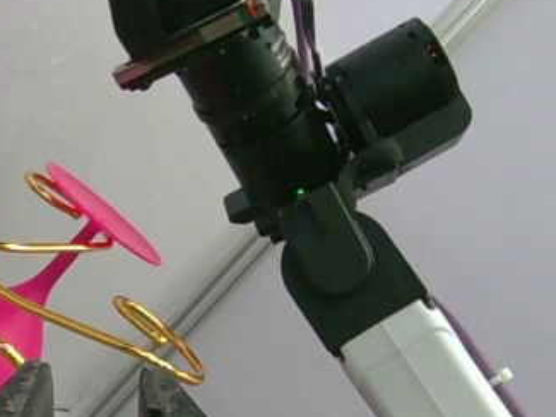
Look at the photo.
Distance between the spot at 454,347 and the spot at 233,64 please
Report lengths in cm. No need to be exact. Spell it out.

eighteen centimetres

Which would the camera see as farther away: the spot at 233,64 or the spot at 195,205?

the spot at 195,205

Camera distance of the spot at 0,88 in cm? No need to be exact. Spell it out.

sixty-four centimetres

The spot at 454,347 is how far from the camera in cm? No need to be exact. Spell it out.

thirty-nine centimetres

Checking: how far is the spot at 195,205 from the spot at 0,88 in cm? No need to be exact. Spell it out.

thirty-one centimetres

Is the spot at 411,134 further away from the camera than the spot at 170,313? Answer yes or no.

no

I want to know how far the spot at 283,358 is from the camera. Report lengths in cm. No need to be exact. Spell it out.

ninety-five centimetres

